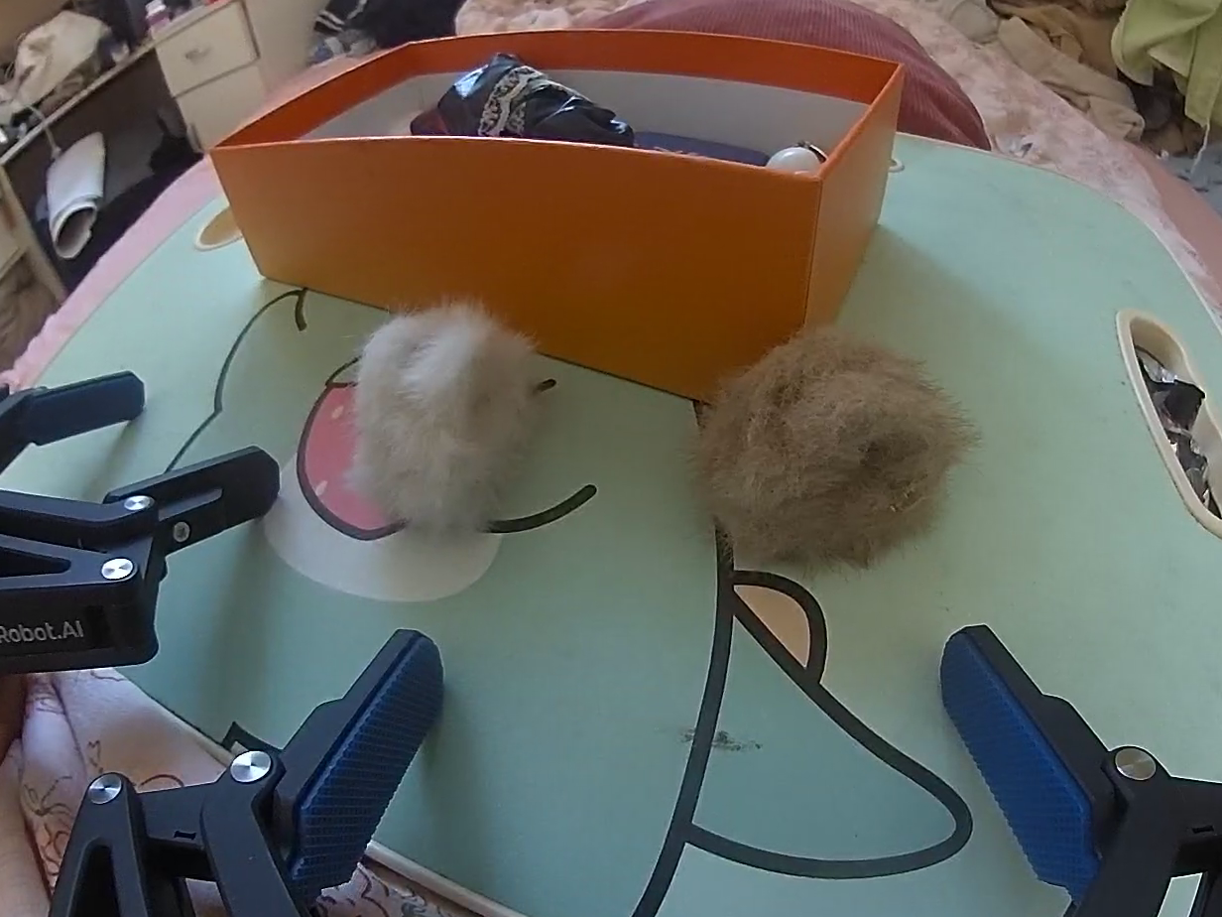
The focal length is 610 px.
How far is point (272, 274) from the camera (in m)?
0.212
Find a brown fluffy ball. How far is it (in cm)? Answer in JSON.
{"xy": [825, 455], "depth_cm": 11.1}
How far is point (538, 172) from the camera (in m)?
0.122
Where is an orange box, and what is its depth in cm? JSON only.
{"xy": [649, 267], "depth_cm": 13.3}
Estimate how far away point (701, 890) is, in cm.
8.9
